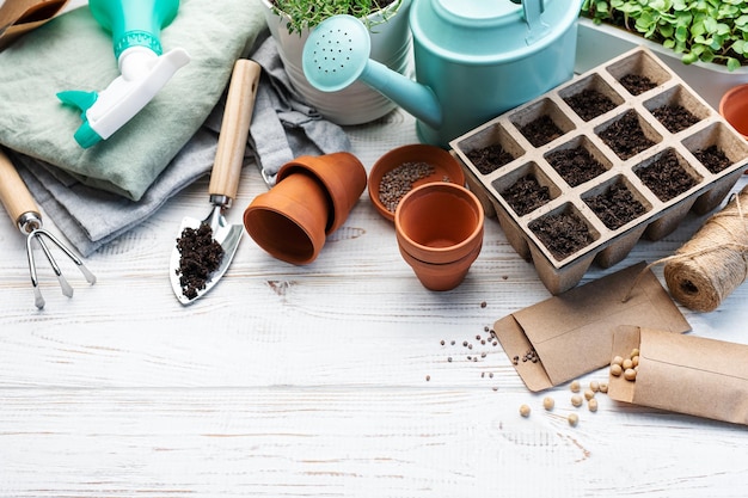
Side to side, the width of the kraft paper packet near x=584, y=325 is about 0.069 m.
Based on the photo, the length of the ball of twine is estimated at 0.112 m.
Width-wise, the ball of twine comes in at 0.060 m.
